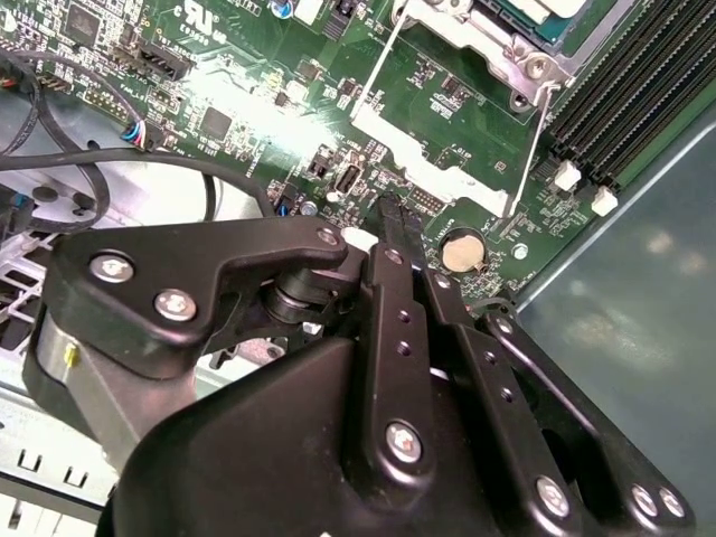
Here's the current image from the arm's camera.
- Is point (537, 166) at a shallower depth than point (148, 364)?
- No
- Tell me how far into the scene point (45, 114) sits, measured from the camera. (in mm)
- 183 millimetres
- Tell me the distance from the viewpoint to point (172, 260). (in mm)
- 80 millimetres
- From the viewpoint of this shot, is point (652, 403) under 200 millimetres away?
- No
- how far apart point (45, 114) and point (148, 364)
(in mm)
- 170 millimetres
